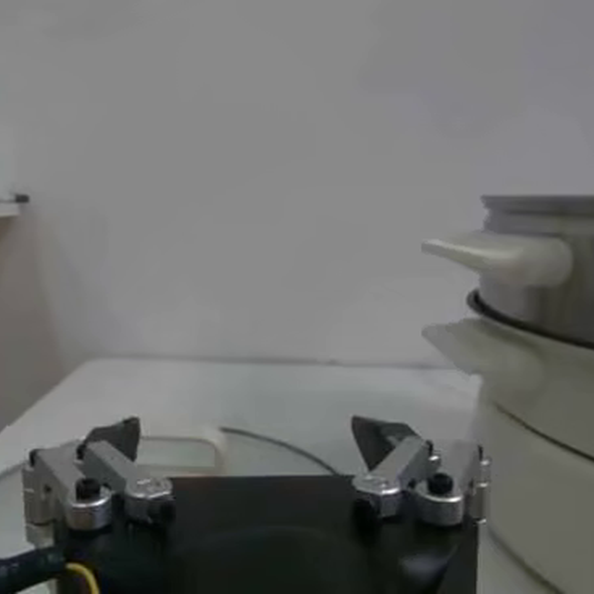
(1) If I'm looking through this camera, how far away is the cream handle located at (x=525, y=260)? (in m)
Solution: 0.261 m
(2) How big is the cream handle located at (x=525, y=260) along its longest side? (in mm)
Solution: 85 mm
